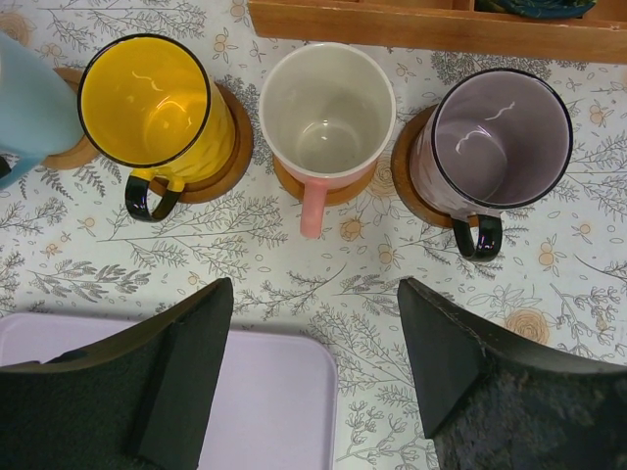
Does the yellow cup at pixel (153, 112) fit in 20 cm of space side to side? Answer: Yes
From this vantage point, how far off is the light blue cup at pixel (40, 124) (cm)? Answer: The camera sees the light blue cup at pixel (40, 124) at a depth of 27.7 cm.
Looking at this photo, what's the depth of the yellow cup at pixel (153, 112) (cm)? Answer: Seen from the camera, the yellow cup at pixel (153, 112) lies at a depth of 31.6 cm.
